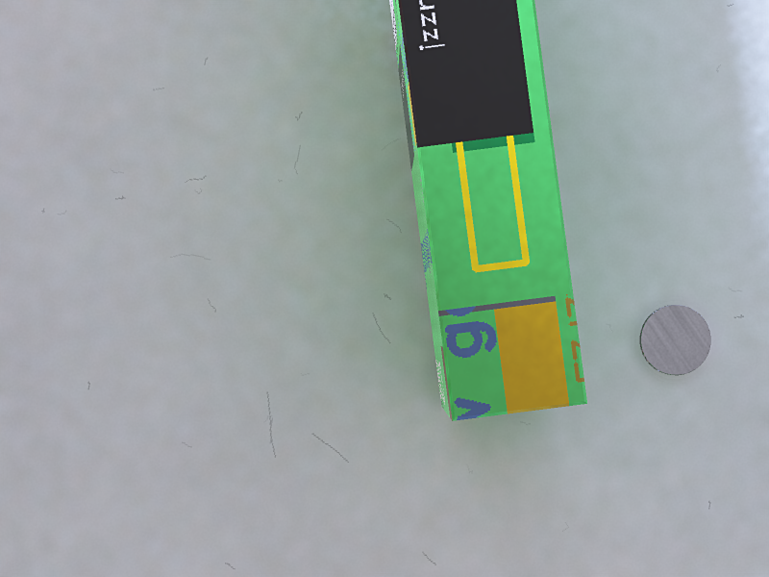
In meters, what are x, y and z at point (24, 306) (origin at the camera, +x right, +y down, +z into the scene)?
(-0.116, 0.006, 0.518)

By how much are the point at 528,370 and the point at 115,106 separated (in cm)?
17.2

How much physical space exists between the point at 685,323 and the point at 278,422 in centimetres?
13.4

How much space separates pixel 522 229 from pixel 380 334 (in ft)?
0.315

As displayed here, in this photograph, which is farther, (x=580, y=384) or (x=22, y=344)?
(x=22, y=344)

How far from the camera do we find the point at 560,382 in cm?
43.4

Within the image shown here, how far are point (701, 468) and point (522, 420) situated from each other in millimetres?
59

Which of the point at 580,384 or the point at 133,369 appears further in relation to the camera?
the point at 133,369

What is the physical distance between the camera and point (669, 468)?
0.517 meters

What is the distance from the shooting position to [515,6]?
1.433 ft

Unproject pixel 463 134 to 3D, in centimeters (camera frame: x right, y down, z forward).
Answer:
(2.1, -4.2, 43.6)

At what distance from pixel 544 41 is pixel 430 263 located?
0.107 meters

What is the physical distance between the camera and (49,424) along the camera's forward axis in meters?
0.517

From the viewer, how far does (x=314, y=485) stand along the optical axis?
51.6cm

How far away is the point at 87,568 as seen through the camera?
0.516 meters

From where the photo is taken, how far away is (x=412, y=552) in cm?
51.6

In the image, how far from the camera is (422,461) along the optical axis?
20.34 inches

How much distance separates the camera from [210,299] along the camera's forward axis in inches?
20.39

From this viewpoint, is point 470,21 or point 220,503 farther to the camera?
point 220,503

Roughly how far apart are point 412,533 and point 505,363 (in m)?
0.103

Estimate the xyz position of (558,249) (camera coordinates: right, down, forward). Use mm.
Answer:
(47, -10, 435)
